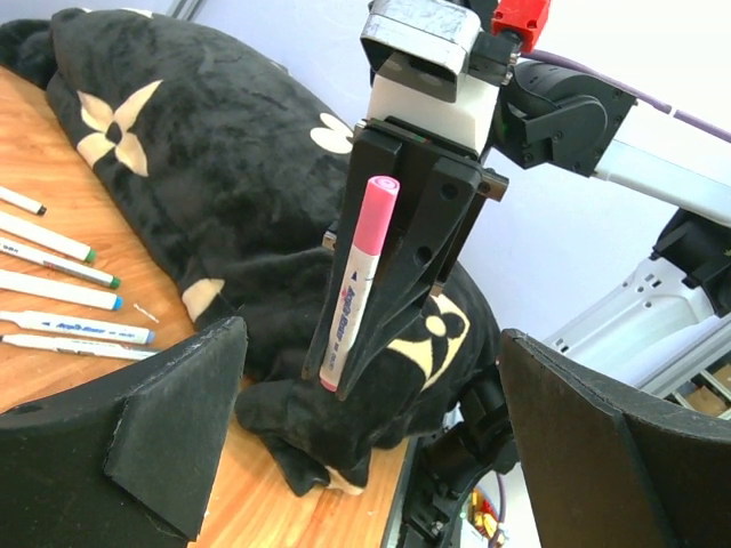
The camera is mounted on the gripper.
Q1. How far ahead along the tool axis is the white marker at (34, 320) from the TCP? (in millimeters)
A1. I'd say 90 mm.

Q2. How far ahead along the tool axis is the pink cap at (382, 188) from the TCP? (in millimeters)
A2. I'd say 50 mm.

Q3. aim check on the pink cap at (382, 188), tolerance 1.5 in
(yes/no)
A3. Yes

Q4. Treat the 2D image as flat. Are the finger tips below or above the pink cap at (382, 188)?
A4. The finger tips appear below the pink cap at (382, 188) in the 2D image.

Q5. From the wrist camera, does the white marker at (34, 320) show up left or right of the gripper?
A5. Hmm, left.

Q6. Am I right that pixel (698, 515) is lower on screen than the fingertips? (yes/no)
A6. Yes.

